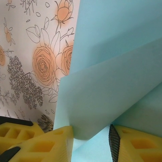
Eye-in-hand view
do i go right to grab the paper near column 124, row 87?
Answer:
yes
